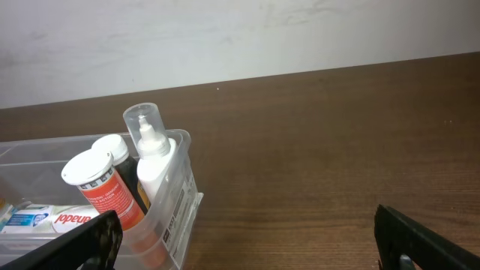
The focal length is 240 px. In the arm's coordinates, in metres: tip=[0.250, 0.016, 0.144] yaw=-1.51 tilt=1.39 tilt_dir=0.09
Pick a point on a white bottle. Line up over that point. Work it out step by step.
White bottle: pixel (155, 146)
Going straight down, the gripper lands: below the picture
Error right in the picture ≈ -0.078 m
Error up in the picture ≈ 0.110 m
Picture right, in the arm's axes = (cos(yaw), sin(yaw)) = (cos(-1.51), sin(-1.51)) = (0.061, -0.998)
Picture up, in the arm's axes = (-sin(yaw), cos(yaw)) = (0.998, 0.061)
Move = error right × picture right + error up × picture up = -0.078 × (0.061, -0.998) + 0.110 × (0.998, 0.061) = (0.105, 0.085) m
Target = tip + move = (0.250, 0.016) + (0.105, 0.085) = (0.355, 0.101) m
Length of the move = √(0.105² + 0.085²) = 0.135 m
Lined up before the move (within 0.02 m)? 0.135 ≥ 0.02, so no
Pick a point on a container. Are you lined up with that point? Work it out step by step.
Container: pixel (34, 160)
Going straight down, the gripper lands: below the picture
Error right in the picture ≈ -0.279 m
Error up in the picture ≈ 0.176 m
Picture right, in the arm's axes = (cos(yaw), sin(yaw)) = (cos(-1.51), sin(-1.51)) = (0.061, -0.998)
Picture up, in the arm's axes = (-sin(yaw), cos(yaw)) = (0.998, 0.061)
Move = error right × picture right + error up × picture up = -0.279 × (0.061, -0.998) + 0.176 × (0.998, 0.061) = (0.159, 0.289) m
Target = tip + move = (0.250, 0.016) + (0.159, 0.289) = (0.409, 0.305) m
Length of the move = √(0.159² + 0.289²) = 0.330 m
Lined up (within 0.02 m)? 0.330 ≥ 0.02, so no
